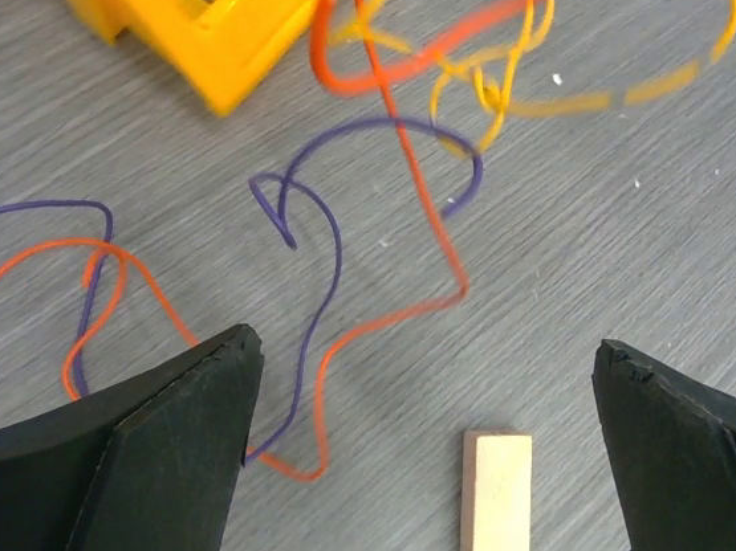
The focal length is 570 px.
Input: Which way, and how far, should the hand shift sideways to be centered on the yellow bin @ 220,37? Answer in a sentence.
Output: Measured left/right from the fingertips, the yellow bin sits 0.065 m to the left.
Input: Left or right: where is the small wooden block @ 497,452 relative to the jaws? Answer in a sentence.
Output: With the gripper as reference, the small wooden block sits to the right.
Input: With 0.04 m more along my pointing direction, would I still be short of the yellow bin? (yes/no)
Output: yes
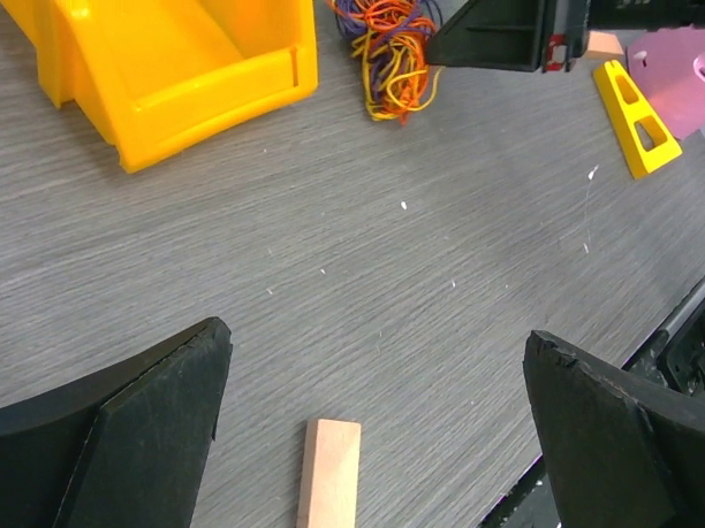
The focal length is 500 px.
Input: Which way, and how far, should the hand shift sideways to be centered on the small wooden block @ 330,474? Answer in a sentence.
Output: Measured left/right from the fingertips, the small wooden block @ 330,474 sits 0.024 m to the left.
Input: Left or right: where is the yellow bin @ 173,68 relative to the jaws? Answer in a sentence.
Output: With the gripper as reference, the yellow bin sits to the left.
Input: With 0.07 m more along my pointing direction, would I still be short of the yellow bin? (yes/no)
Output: yes
